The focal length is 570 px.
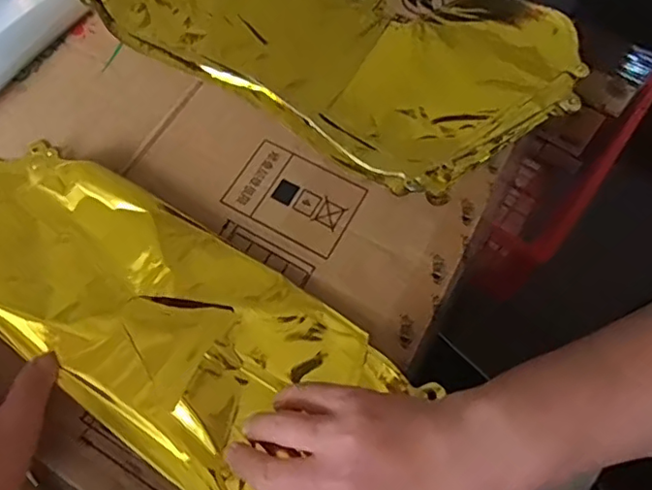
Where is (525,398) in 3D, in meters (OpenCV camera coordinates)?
(0.105, 0.081, 0.326)

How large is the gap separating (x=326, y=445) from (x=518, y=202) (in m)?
0.707

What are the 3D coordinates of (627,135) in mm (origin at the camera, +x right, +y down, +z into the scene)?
(430, -160, 871)

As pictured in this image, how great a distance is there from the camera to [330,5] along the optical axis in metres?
0.525

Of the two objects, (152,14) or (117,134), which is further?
(152,14)

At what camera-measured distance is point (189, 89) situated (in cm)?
45.9

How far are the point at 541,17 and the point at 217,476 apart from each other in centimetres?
46.1

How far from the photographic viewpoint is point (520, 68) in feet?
1.635

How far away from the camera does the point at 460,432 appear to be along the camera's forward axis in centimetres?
30.7

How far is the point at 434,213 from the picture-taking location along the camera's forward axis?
17.11 inches

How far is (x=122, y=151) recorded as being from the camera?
1.410ft

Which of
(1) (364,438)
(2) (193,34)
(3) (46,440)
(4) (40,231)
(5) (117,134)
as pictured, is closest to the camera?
(1) (364,438)

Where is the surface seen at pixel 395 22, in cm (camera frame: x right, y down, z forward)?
(6.2, -20.1, 51.7)

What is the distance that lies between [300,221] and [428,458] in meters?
0.185

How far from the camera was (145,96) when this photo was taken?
454mm

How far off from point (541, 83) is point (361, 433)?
34.3 cm

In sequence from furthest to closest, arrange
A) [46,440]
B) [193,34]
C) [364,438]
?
[193,34] → [46,440] → [364,438]

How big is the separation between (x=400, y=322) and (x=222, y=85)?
0.237 meters

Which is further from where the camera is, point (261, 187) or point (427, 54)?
point (427, 54)

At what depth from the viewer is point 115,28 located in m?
0.485

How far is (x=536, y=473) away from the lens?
0.308 m

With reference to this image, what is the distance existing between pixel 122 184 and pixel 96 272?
6.6 centimetres

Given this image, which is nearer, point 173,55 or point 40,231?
point 40,231
